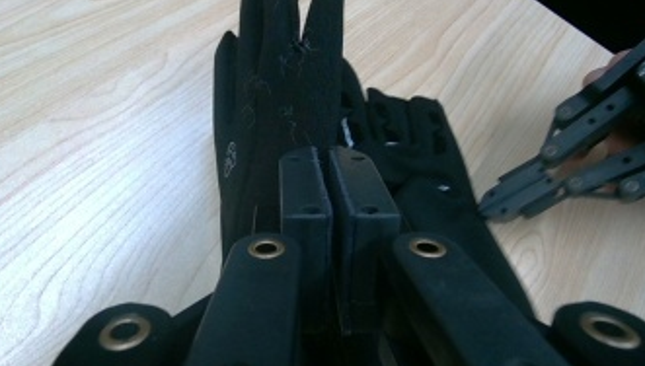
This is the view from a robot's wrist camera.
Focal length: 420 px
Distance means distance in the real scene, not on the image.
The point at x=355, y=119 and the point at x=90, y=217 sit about 14.8 centimeters from each other.
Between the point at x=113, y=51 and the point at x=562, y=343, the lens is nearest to the point at x=562, y=343.
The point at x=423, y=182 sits 23.5 centimeters from the camera.
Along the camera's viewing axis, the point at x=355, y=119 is 24.6 centimeters out.
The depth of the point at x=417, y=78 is 30.1 centimeters.
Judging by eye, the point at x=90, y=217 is 19.2 centimeters from the camera.
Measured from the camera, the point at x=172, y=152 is 22.0 centimeters away.
